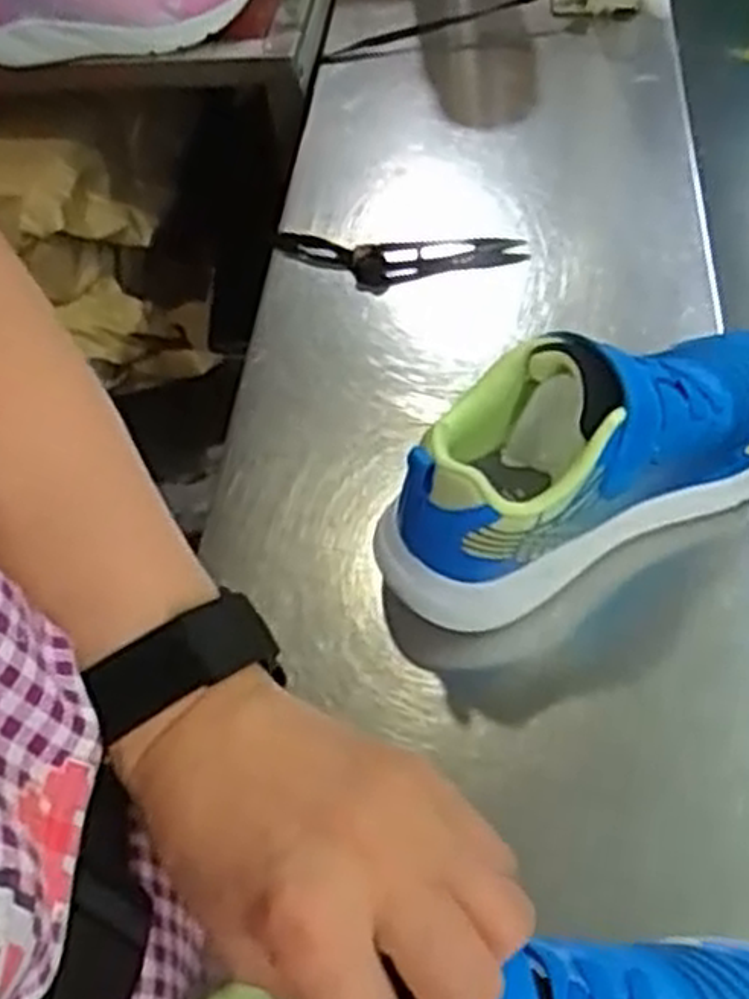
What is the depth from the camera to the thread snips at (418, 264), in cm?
66.5
